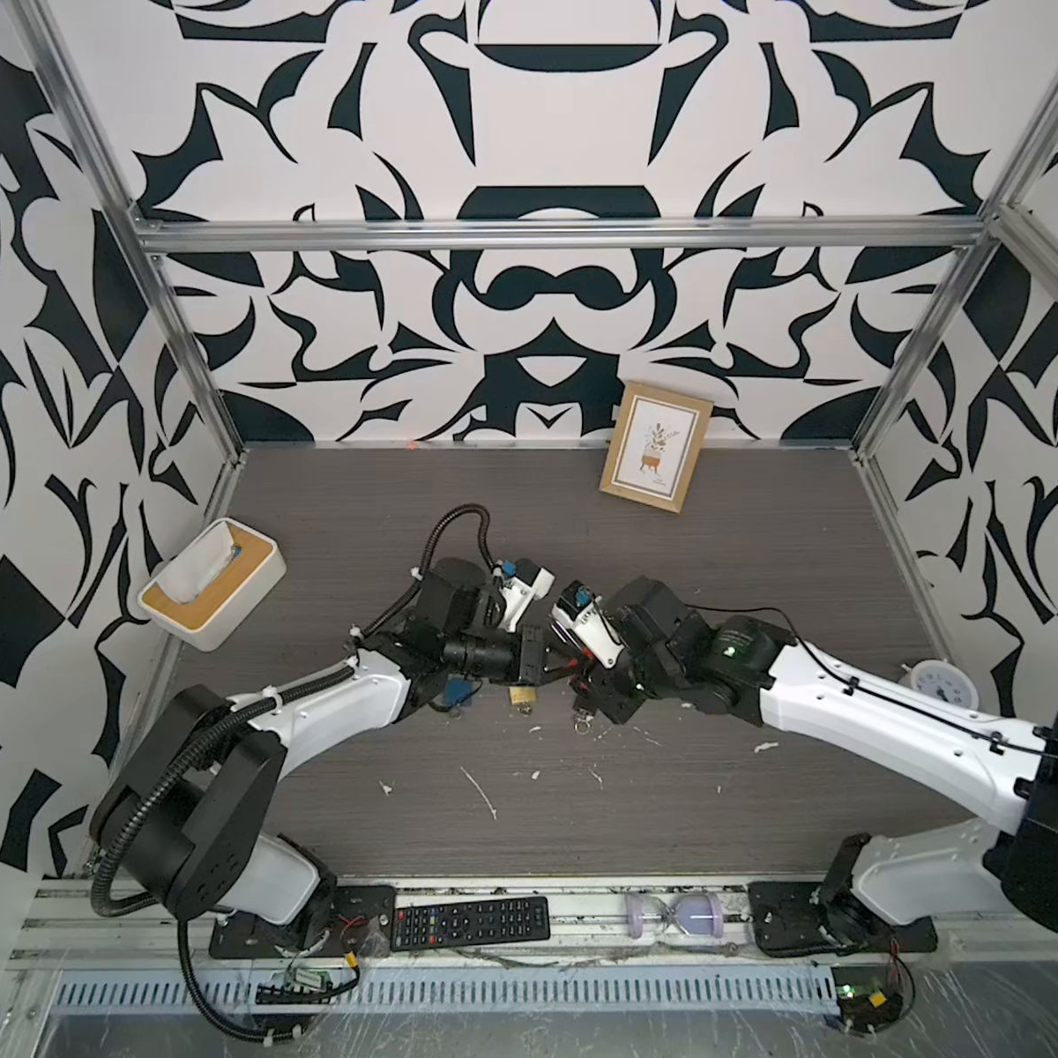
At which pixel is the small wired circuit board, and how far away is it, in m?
(309, 987), 0.712 m
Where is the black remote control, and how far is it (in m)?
(444, 925), 0.738 m
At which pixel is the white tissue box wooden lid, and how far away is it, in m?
(196, 598), 0.973 m
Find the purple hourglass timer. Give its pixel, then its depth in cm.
(701, 914), 73.4 cm
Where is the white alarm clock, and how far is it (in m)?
(944, 678), 0.924 m
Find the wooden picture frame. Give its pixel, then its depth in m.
(658, 443), 1.116 m
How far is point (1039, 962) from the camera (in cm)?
73.2
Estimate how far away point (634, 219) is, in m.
0.96
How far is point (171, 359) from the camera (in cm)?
109.3
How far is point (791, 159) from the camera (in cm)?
89.3
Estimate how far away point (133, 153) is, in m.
0.89
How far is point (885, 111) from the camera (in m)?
0.84
